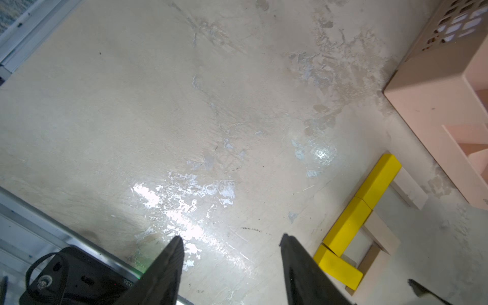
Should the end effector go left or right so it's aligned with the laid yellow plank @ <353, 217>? right
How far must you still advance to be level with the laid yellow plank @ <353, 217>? 136 millimeters
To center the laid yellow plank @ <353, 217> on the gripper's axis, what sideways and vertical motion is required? 185 millimeters to the right, then 128 millimeters down
